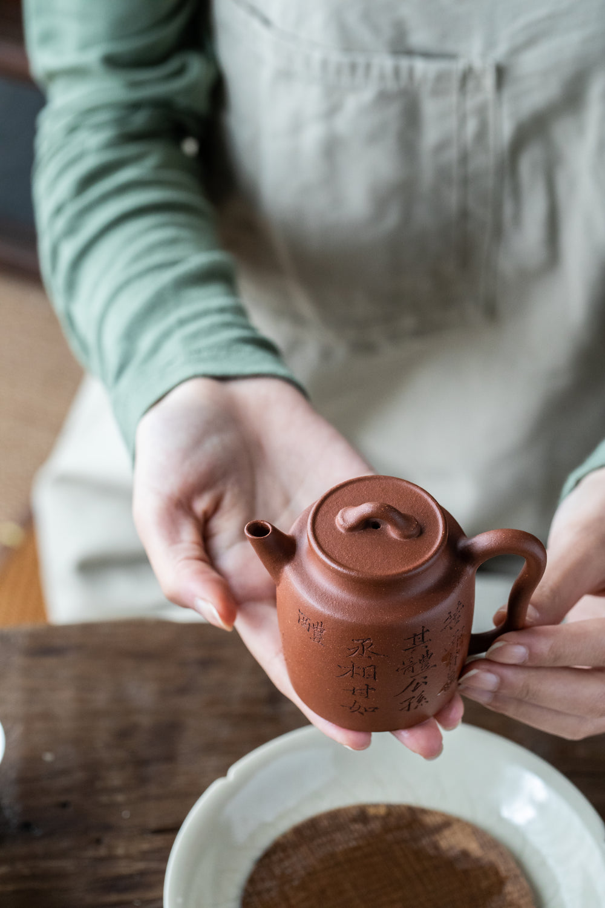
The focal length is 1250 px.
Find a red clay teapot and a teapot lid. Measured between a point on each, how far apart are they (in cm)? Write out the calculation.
Red clay teapot: pixel (383, 601), depth ~ 47.2 cm
Teapot lid: pixel (377, 526), depth ~ 48.2 cm
Offset in the image plane ~ 2.7 cm
Depth offset = 48.2 - 47.2 = 1.0 cm
Total distance = sqrt(offset in the image plane**2 + depth offset**2) = sqrt(2.7**2 + 1.0**2) = 2.9 cm
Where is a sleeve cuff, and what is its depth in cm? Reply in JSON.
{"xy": [192, 370], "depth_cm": 61.3}
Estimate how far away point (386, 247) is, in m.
0.694
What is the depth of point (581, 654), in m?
0.513
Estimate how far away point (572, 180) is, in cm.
65.0
